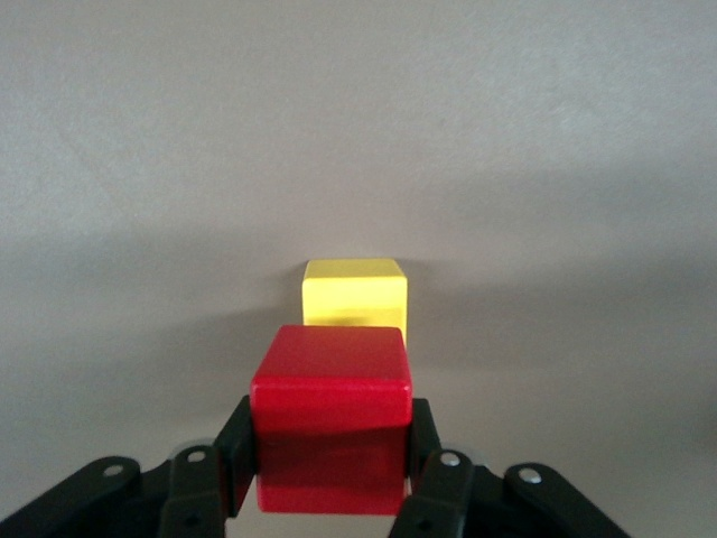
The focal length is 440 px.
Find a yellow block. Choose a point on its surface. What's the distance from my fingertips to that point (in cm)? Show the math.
Where the fingertips would meet: at (334, 438), depth ≈ 16.4 cm
Yellow block: at (344, 291), depth ≈ 20.4 cm
Forward = object depth - fingertip depth = 20.4 - 16.4 = 4.0 cm
Right of the fingertips ≈ 0.2 cm
Down from the fingertips ≈ -5.4 cm
Straight-line distance = √(forward² + right² + down²) = √(4.0² + 0.2² + (-5.4)²) = 6.7 cm
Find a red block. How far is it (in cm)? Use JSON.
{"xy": [332, 395], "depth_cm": 13.3}
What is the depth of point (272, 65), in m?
0.230
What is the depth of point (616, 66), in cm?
23.6
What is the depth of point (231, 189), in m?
0.243
